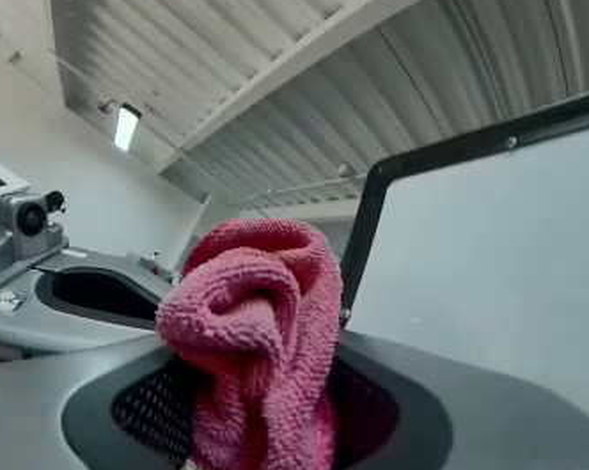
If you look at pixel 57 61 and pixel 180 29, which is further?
pixel 57 61

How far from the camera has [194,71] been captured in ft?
5.49

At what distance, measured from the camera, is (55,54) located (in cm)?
158.6

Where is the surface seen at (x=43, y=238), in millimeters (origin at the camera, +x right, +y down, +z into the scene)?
(-135, 6, 112)

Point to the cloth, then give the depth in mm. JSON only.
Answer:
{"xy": [259, 369], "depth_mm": 78}

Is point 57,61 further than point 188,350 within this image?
Yes

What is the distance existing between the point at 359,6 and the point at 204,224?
133.05 inches

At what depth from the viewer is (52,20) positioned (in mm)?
1212

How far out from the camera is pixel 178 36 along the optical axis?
4.561 feet

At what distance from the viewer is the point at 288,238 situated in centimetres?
10.8

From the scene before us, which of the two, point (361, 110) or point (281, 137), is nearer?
point (361, 110)

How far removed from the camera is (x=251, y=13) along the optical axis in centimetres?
112.2

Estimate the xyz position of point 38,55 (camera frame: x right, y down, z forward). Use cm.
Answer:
(-285.9, -194.4, 181.6)

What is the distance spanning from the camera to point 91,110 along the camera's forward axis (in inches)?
109.84

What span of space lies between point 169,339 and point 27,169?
405.6 cm

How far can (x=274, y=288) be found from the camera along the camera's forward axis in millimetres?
85

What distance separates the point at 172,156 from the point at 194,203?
1.07m

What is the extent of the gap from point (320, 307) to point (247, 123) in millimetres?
2207
